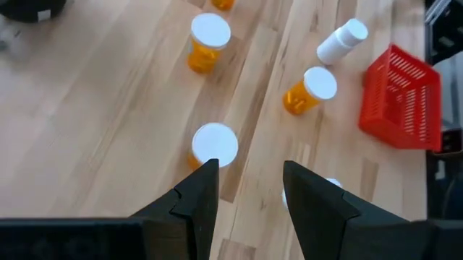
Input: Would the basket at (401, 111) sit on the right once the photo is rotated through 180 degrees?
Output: no
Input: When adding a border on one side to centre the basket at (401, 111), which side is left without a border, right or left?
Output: left
